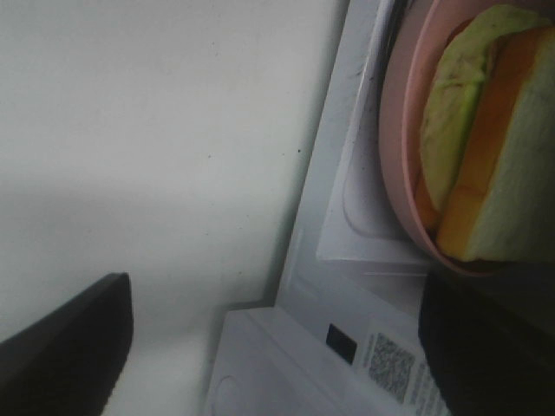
Could you estimate how far the plate at <404, 156> is from the camera?
About 8.5 inches

From the camera's point of view, is pixel <354, 190> or pixel <17, 366> farther away?
Pixel <354, 190>

How far off is pixel <173, 66> from whoever took this picture?
About 9.3 inches

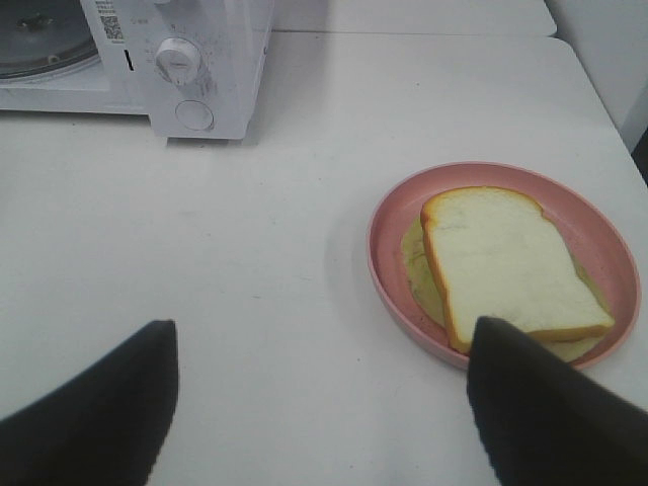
Could you estimate how far pixel <336, 137> is from the camera?
About 21.6 inches

From the camera's point of view, is pixel <522, 453> or the sandwich at <508, 263> farther away?
The sandwich at <508, 263>

How far off is pixel <13, 165> from whoever took this picture?
About 20.4 inches

